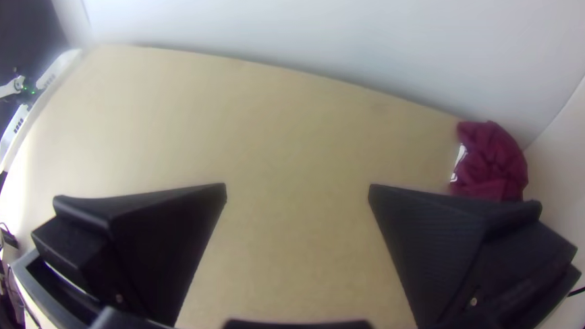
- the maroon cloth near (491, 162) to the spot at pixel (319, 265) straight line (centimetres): 31
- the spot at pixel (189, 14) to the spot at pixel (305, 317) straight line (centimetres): 70
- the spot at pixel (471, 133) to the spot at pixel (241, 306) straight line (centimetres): 45
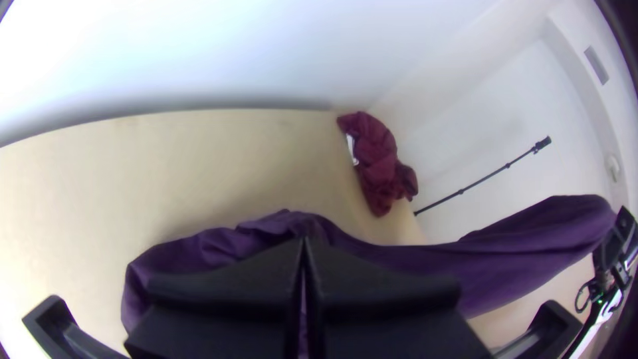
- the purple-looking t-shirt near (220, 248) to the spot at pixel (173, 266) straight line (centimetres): 6
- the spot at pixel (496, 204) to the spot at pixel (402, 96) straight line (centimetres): 101
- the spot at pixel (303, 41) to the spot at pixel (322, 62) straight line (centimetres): 11
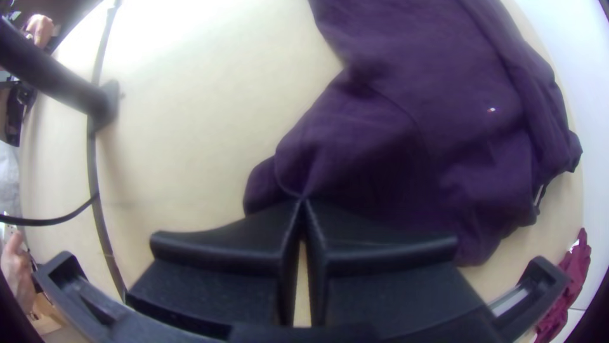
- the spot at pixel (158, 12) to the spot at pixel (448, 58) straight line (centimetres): 31
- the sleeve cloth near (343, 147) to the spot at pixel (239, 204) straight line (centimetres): 7
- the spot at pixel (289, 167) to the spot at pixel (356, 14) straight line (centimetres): 15
